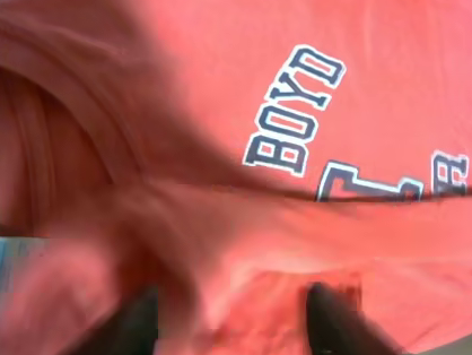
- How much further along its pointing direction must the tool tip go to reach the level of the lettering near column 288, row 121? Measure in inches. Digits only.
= 6.1
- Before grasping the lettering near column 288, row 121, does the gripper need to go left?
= No
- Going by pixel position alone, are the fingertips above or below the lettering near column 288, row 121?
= Below
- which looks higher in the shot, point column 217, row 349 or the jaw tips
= The jaw tips
